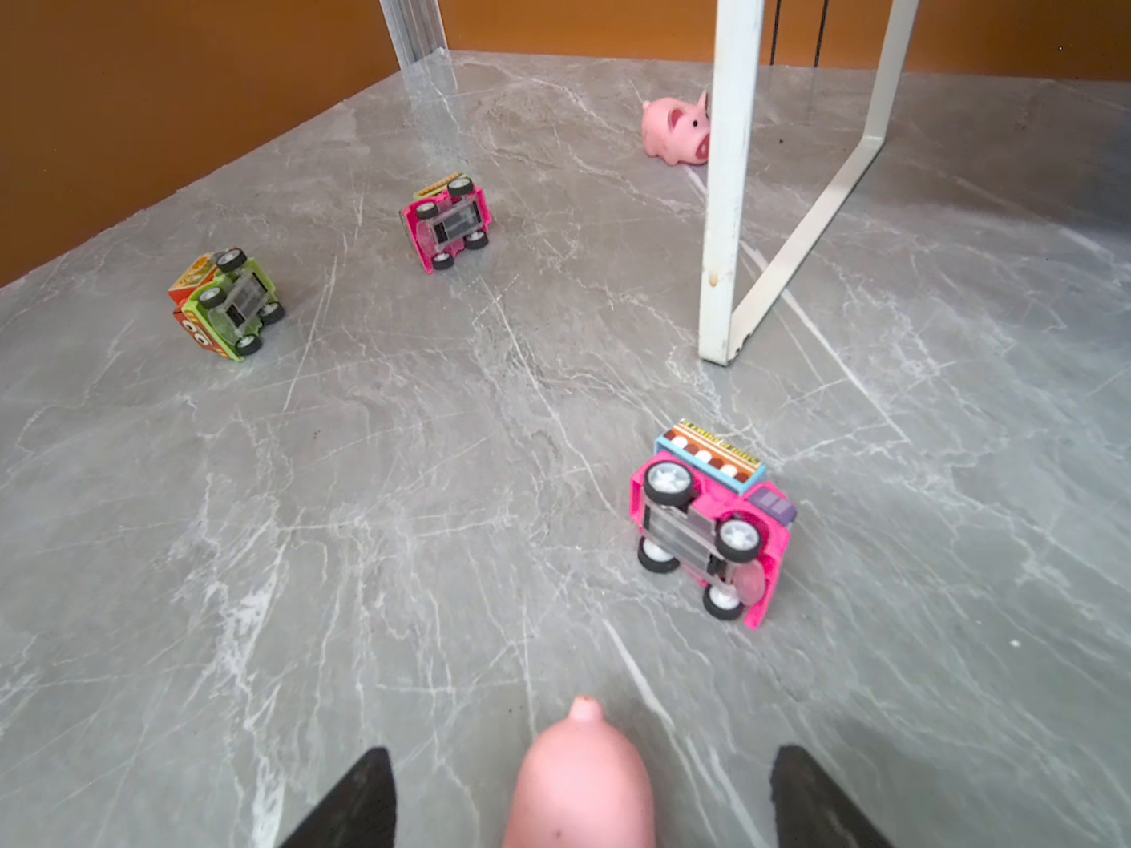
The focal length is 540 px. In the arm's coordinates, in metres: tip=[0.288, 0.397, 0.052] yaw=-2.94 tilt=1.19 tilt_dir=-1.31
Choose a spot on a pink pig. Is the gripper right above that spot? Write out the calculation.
Pink pig: at (578, 832)
Spot straight below the gripper: (587, 794)
Offset right in the picture ≈ -0.001 m
Offset up in the picture ≈ -0.006 m
Picture right, in the arm's axes = (cos(yaw), sin(yaw)) = (cos(-2.94), sin(-2.94)) = (-0.980, -0.200)
Picture up, in the arm's axes = (-sin(yaw), cos(yaw)) = (0.200, -0.980)
Move = offset right × picture right + offset up × picture up = -0.001 × (-0.980, -0.200) + (-0.006) × (0.200, -0.980) = (0.000, 0.006) m
Goal = tip + move = (0.288, 0.397) + (0.000, 0.006) = (0.288, 0.403) m
Length of the move = √(0.000² + 0.006²) = 0.006 m
Lined up (within 0.02 m)? 0.006 < 0.02, so yes
